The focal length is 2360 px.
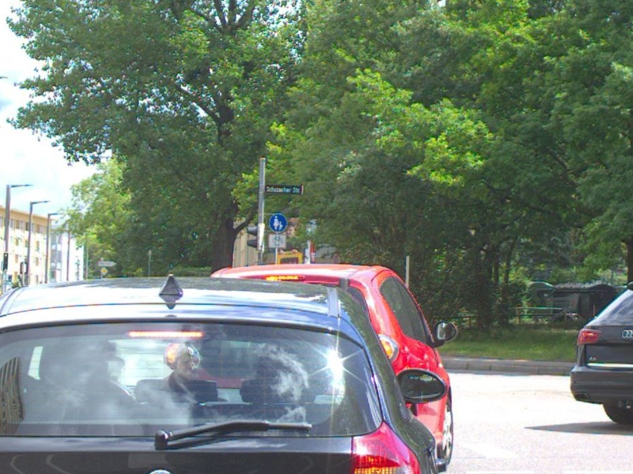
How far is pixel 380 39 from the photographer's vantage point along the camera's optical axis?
57593 mm

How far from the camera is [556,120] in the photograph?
49.0 meters

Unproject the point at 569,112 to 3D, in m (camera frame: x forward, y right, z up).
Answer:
(48.97, 5.23, 2.56)

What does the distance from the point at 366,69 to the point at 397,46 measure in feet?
3.19

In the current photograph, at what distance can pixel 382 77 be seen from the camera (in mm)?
59866

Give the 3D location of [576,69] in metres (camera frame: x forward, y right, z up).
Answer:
(50.69, 5.55, 3.57)

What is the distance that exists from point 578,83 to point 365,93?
37.5 ft

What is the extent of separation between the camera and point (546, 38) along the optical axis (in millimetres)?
51073

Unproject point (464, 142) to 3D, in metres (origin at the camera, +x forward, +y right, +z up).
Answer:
(49.61, 3.10, 1.97)

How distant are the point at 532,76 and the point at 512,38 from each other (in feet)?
3.98

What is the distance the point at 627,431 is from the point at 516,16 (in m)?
31.0

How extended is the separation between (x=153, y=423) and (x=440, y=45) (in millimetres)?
47120

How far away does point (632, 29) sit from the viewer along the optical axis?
4932 cm

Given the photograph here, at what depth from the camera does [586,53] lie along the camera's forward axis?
166ft

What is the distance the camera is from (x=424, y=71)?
2217 inches

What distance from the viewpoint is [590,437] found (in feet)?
67.0

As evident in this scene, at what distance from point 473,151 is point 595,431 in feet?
91.7

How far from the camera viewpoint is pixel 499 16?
52.5 metres
